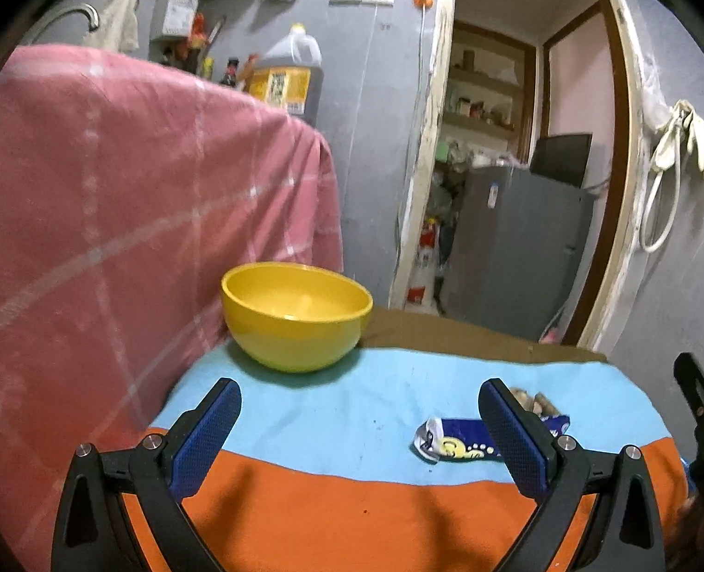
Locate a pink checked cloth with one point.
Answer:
[124, 210]

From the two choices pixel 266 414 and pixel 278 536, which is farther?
pixel 266 414

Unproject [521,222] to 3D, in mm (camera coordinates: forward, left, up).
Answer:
(965, -668, 259)

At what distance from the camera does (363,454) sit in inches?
6.64

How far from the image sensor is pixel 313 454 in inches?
6.39

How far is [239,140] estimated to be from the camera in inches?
9.14

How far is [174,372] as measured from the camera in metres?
0.210

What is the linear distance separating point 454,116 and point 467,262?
114.0 centimetres

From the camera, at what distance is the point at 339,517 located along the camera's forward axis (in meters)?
0.119

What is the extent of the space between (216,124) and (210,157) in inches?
1.15

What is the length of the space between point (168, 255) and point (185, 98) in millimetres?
119

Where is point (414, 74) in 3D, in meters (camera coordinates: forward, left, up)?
(0.548, -0.151, 0.524)

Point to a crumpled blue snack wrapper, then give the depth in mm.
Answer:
(457, 443), 168 mm

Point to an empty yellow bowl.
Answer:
[296,315]

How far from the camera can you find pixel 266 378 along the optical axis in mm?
225

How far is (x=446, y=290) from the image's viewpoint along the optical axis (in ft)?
4.913

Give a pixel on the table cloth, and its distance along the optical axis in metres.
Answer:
(355,418), 0.200 metres

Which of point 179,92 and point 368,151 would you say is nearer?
point 179,92

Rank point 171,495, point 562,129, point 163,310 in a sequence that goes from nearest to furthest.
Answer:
point 171,495 → point 163,310 → point 562,129

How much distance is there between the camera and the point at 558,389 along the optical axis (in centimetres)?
23.6

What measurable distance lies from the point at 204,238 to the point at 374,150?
52.7 centimetres
